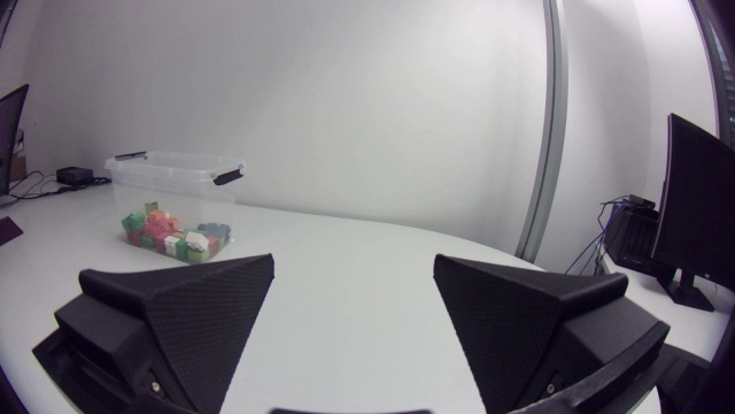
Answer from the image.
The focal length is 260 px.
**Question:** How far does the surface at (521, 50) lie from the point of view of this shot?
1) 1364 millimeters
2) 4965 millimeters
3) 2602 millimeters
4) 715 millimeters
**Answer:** 4) 715 millimeters

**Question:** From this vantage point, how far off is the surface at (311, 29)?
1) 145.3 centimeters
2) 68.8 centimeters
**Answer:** 2) 68.8 centimeters

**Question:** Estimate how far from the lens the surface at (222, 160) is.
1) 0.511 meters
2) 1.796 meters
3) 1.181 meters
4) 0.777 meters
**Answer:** 1) 0.511 meters

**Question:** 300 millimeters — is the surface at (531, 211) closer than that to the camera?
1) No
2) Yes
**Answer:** 1) No

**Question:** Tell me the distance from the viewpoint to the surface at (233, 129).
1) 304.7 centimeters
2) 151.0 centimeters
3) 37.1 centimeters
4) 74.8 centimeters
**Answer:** 4) 74.8 centimeters

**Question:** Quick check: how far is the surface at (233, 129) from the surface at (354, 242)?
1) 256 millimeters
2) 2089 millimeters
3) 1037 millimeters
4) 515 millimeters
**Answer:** 4) 515 millimeters

